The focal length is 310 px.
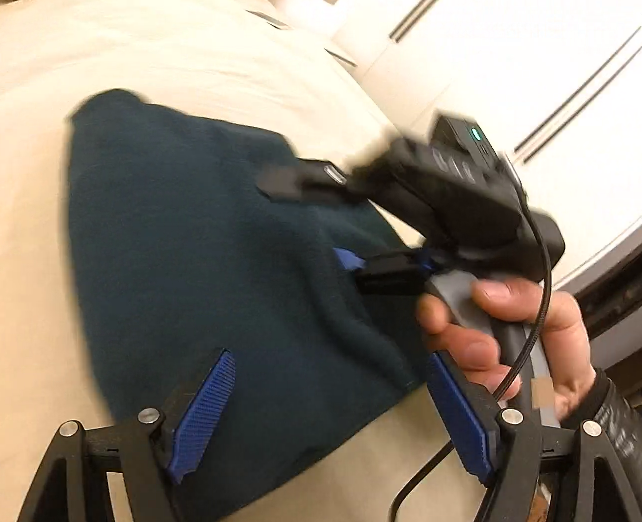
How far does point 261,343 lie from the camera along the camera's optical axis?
167 mm

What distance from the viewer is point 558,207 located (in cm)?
88.9

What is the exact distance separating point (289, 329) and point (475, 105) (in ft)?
4.36

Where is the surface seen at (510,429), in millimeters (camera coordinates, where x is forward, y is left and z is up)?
(61, -51, -45)

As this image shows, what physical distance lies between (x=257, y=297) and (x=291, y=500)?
128 millimetres

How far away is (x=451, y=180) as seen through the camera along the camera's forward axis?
11.6 centimetres

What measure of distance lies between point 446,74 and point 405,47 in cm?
30.8

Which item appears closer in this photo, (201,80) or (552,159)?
(201,80)

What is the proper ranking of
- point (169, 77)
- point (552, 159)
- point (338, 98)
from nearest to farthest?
point (169, 77) → point (338, 98) → point (552, 159)

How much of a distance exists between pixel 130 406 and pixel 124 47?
0.48 meters

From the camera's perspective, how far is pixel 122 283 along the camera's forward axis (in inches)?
5.74

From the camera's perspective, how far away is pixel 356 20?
1420 millimetres

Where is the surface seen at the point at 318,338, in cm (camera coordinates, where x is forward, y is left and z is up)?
(18.5, 0.2, -4.8)

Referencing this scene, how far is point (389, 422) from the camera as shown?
0.683 feet

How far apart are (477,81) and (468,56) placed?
0.14m

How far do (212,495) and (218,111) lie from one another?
0.37 metres

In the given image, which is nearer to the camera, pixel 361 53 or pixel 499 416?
pixel 499 416

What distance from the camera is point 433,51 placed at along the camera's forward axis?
1151 millimetres

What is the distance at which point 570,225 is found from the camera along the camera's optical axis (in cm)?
86.1

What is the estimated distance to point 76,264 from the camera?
0.14 meters

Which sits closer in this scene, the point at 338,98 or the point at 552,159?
the point at 338,98

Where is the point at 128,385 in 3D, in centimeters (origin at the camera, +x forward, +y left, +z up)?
(12.4, 9.9, -6.2)

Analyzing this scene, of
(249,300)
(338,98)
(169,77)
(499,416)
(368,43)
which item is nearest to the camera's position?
(499,416)
